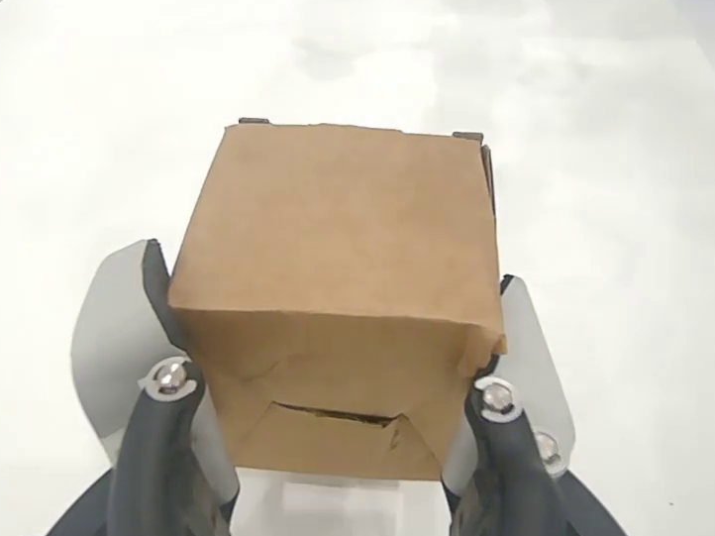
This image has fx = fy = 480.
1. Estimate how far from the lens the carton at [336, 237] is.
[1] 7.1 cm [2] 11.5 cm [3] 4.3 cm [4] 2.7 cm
2
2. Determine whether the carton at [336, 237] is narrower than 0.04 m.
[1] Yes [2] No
2
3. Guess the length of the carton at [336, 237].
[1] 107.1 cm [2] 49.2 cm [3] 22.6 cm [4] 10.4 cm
4
